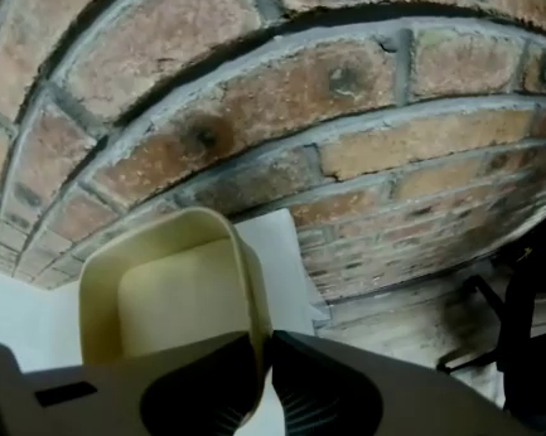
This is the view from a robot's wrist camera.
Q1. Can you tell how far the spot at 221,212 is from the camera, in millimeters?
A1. Roughly 180mm.

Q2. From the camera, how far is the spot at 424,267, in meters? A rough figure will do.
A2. 0.50m or so.

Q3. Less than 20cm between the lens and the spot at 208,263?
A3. yes

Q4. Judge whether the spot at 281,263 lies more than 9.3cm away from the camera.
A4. yes

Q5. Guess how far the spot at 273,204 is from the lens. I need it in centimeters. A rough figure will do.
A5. 18cm from the camera.

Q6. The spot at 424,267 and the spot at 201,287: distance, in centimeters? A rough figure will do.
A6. It comes to 66cm.

